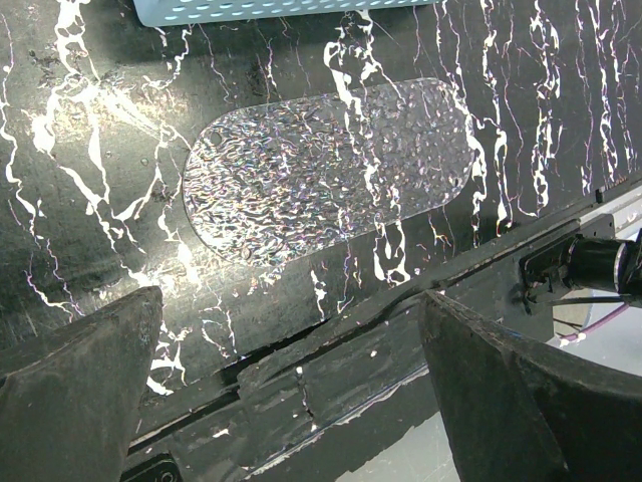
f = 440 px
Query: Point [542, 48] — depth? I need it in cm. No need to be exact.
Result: That's 50 centimeters.
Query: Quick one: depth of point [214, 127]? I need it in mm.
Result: 298 millimeters from the camera.
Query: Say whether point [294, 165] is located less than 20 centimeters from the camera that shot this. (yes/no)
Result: no
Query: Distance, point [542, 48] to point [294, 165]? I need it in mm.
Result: 349 millimeters or so.
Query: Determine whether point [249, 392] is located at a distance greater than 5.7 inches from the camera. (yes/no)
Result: yes
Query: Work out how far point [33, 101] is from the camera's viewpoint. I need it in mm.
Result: I'd estimate 238 millimeters.
